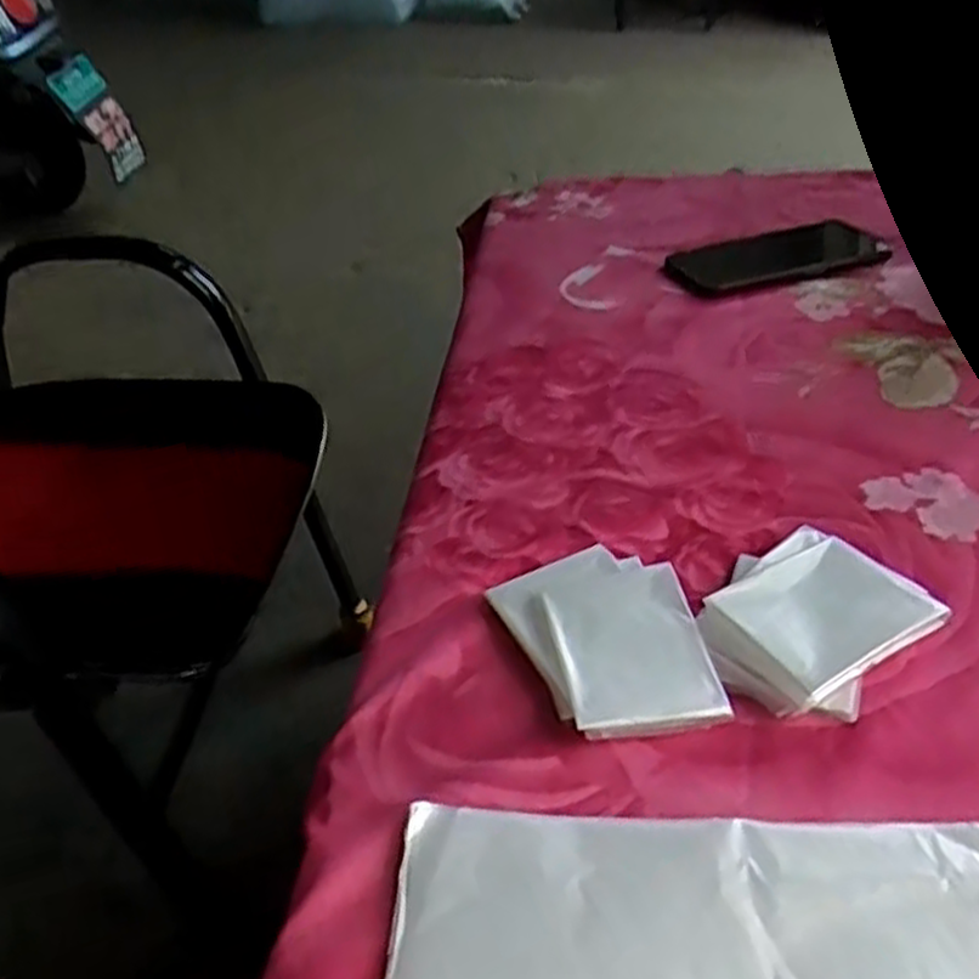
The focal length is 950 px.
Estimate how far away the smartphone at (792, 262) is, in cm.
73.2
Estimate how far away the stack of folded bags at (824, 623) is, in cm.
41.8
